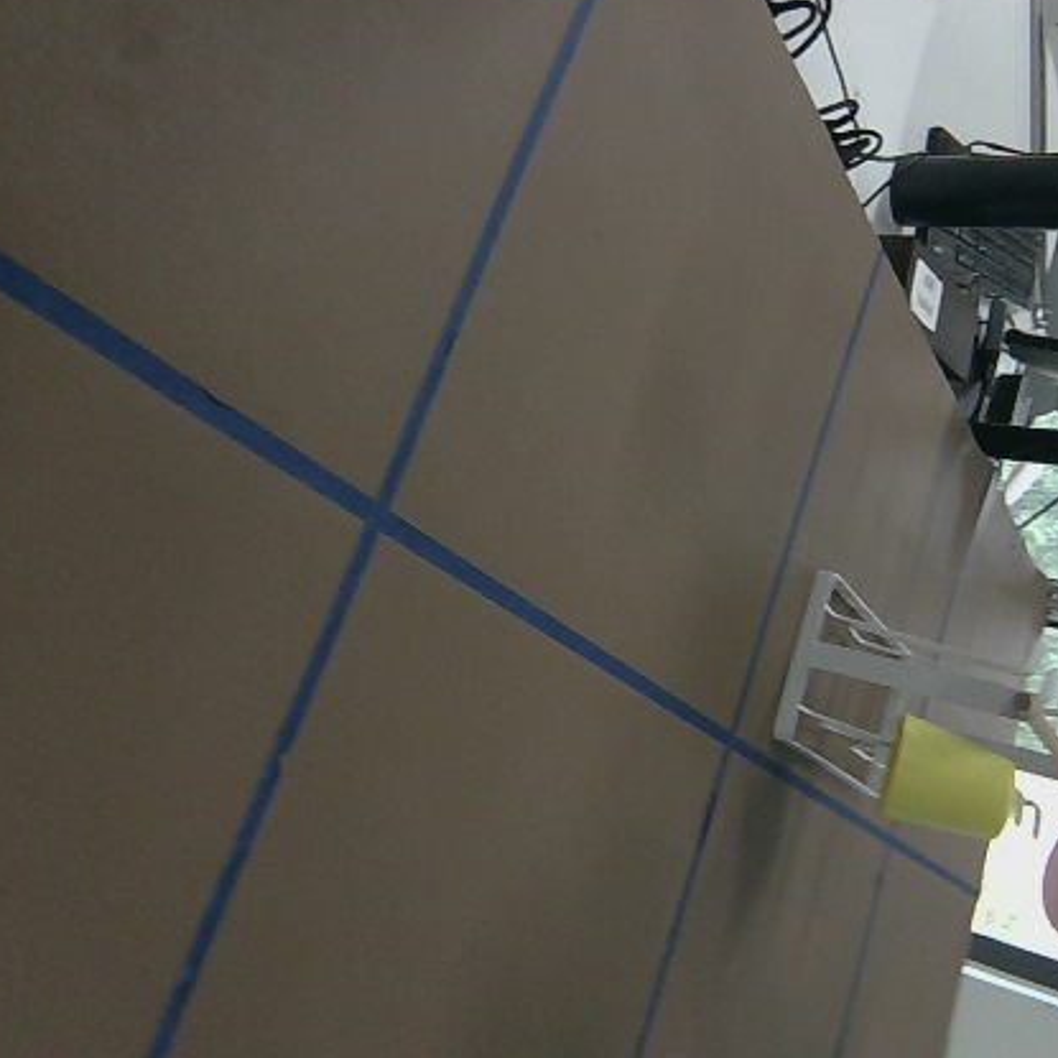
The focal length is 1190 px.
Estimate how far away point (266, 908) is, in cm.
47.1
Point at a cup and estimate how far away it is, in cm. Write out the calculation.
Location: (949, 783)
Edges: (890, 764), (1013, 795)
Apparent size = sqrt((1013 - 890)^2 + (795 - 764)^2) = 127 px
Real size ≈ 8.6 cm
Distance = focal length * real size / apparent size = 1190 * 8.6 / 127 = 80.6 cm
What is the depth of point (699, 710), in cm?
76.6
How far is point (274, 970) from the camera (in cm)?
47.8
